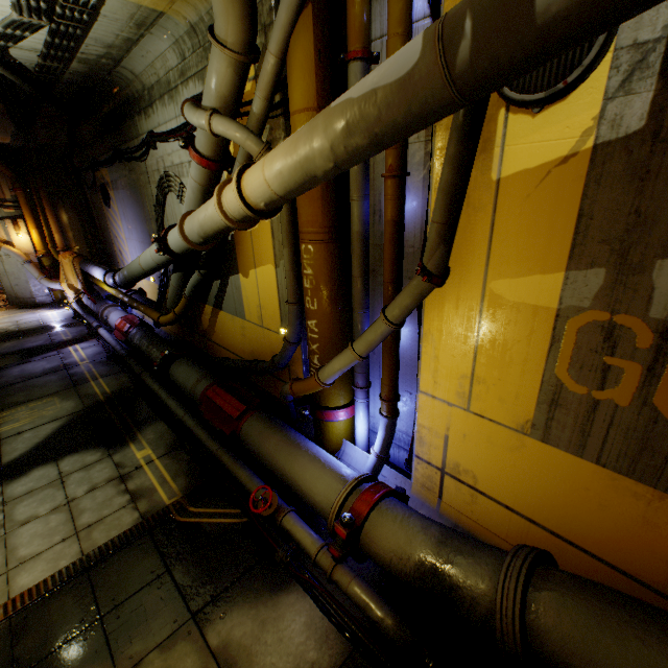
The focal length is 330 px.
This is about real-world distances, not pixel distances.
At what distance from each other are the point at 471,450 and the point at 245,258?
16.6ft

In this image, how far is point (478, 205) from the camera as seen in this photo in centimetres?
317

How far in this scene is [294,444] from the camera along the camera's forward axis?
17.2 ft

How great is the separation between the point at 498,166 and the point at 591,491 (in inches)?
124

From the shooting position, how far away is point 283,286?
586 cm

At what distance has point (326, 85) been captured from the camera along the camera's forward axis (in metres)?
3.93

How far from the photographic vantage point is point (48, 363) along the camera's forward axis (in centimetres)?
1022

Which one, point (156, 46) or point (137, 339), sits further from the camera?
point (137, 339)

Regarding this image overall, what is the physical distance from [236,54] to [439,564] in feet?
20.2

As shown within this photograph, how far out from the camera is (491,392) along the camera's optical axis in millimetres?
3629

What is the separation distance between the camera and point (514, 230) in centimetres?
301

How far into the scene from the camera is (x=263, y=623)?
3.70 meters

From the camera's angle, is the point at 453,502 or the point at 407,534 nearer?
the point at 407,534

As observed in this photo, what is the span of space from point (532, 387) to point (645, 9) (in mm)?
2732

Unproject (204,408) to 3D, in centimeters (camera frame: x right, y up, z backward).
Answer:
(-262, -150, -673)

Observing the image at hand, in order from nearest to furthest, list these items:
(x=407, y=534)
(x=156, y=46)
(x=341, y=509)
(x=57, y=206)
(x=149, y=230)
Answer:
(x=407, y=534) → (x=341, y=509) → (x=156, y=46) → (x=149, y=230) → (x=57, y=206)

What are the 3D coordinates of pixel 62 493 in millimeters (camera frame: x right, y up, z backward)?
(-4493, -2630, -5520)

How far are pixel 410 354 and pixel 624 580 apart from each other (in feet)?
10.3

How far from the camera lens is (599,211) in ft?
8.38

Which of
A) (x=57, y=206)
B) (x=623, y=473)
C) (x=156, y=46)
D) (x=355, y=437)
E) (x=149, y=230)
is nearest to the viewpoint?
(x=623, y=473)

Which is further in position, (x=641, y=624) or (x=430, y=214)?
(x=430, y=214)

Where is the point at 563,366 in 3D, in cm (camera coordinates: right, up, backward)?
(209, -30, -305)

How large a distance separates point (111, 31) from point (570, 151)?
24.8ft
